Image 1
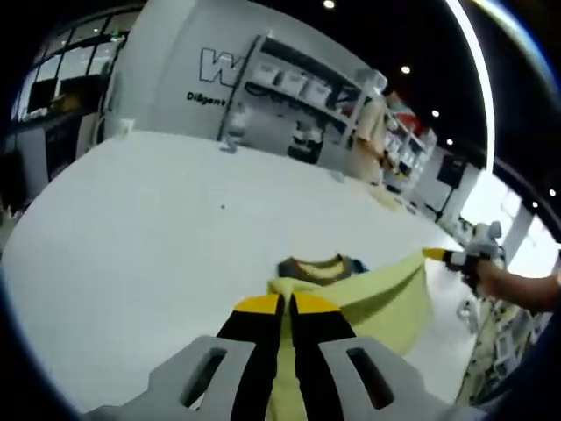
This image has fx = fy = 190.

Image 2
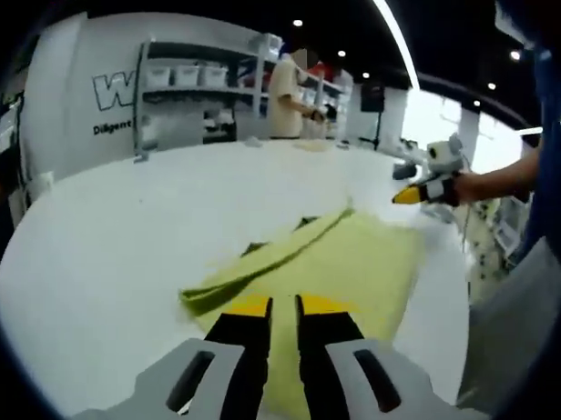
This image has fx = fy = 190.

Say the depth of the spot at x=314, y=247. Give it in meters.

0.28

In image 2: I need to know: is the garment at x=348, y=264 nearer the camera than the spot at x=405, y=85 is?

Yes

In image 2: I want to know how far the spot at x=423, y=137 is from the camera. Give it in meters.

3.64

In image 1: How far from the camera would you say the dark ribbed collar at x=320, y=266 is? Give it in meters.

0.33

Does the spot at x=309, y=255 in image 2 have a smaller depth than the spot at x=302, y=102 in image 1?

Yes

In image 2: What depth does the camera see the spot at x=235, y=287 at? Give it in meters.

0.19

